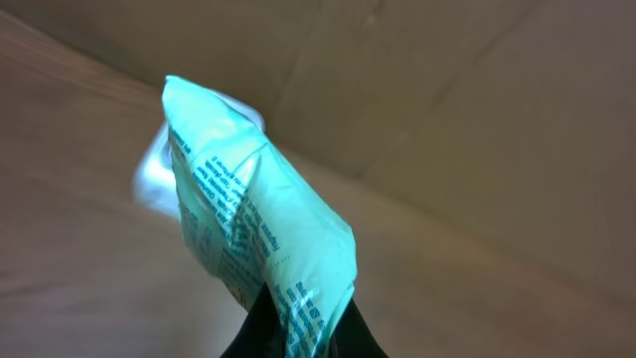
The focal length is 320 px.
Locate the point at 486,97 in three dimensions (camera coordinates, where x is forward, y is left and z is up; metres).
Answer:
(0.304, -0.163, 0.076)

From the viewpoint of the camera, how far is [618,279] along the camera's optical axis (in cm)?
50.4

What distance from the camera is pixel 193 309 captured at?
0.318m

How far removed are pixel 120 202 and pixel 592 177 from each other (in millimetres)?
508

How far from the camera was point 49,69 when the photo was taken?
0.368m

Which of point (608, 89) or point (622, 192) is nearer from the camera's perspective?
point (608, 89)

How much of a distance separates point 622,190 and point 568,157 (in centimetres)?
8.3

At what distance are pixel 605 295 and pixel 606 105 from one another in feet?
1.504

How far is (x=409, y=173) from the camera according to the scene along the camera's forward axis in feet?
1.405

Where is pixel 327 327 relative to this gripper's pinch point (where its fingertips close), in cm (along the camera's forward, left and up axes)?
(-3.0, -0.3, 0.4)

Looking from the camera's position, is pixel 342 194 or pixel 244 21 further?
pixel 342 194

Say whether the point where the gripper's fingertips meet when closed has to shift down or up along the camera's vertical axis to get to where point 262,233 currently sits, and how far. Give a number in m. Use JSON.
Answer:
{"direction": "up", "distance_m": 0.021}

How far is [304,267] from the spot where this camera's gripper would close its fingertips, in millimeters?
25

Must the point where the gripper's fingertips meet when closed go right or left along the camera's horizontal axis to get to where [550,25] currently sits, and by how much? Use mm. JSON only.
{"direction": "right", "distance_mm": 176}

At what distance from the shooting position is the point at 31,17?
38.6 cm

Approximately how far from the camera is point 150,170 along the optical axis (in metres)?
0.300

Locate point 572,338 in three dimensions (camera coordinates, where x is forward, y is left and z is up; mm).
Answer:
(488, -394, -246)

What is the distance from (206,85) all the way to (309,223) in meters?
0.365

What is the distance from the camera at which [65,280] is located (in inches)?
11.43

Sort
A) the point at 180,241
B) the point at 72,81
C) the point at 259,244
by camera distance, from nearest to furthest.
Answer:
the point at 259,244 < the point at 180,241 < the point at 72,81

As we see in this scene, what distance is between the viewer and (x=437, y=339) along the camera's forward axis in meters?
0.404

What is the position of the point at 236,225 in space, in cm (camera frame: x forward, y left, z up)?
(9.0, 2.2, -1.3)

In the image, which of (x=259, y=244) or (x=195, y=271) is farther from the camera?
(x=195, y=271)

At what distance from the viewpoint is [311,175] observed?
438 millimetres

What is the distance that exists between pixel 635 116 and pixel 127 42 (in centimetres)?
52.2

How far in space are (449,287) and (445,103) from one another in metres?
0.263

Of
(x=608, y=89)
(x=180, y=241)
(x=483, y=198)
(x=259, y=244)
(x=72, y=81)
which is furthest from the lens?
(x=483, y=198)
